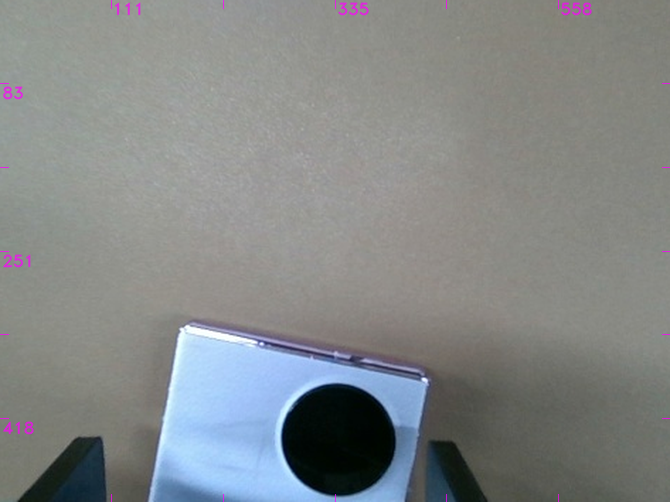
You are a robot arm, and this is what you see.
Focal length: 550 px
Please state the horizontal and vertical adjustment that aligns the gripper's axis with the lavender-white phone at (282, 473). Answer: right by 0.4 cm, down by 0.3 cm
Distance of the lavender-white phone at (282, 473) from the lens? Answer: 15.9 cm
